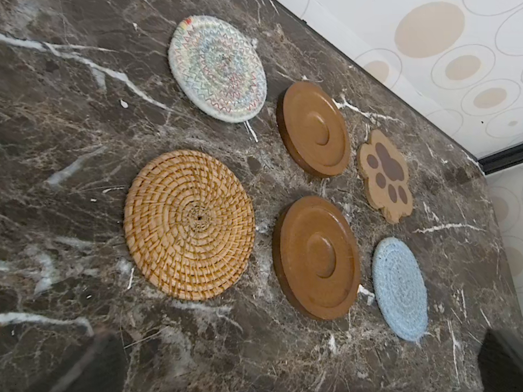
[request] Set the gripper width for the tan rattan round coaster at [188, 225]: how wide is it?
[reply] Roughly 0.104 m.
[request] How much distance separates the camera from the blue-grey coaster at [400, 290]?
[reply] Roughly 0.425 m.
